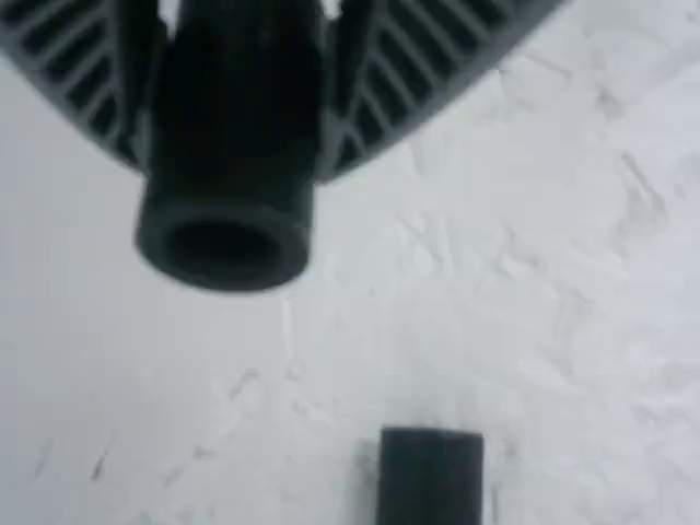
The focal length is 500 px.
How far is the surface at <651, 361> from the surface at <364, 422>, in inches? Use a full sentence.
The estimated distance from the surface at <364, 422> to the surface at <651, 361> is 4.4in.

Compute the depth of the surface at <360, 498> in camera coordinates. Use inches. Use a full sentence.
The z-distance from the camera to the surface at <360, 498> is 8.0in.

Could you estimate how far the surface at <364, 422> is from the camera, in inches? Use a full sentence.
In this image, the depth of the surface at <364, 422> is roughly 7.8in.

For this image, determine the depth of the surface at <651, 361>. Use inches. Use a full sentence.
From where the picture was taken, the surface at <651, 361> is about 7.5in away.

